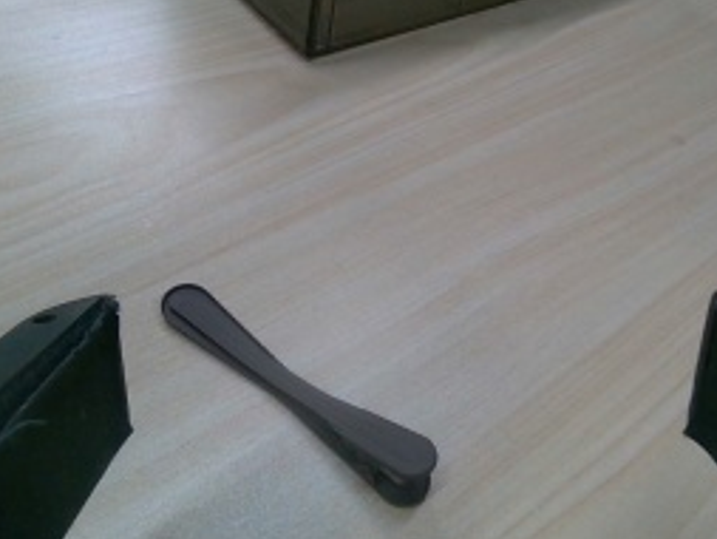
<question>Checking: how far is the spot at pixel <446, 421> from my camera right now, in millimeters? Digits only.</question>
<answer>156</answer>
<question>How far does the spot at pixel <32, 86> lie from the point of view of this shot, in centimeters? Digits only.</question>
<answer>20.0</answer>
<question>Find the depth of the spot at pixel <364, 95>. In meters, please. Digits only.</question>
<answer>0.231</answer>
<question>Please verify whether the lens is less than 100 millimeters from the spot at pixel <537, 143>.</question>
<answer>No</answer>
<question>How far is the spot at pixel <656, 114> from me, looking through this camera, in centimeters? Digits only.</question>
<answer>25.9</answer>
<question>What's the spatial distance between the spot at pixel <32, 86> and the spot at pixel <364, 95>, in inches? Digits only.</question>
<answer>4.5</answer>
